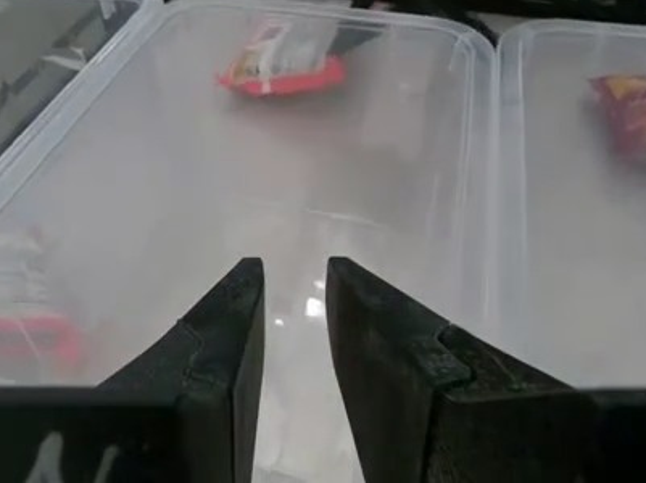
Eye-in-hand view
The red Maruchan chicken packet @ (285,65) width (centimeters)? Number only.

6.3

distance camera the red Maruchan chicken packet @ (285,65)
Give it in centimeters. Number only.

32.2

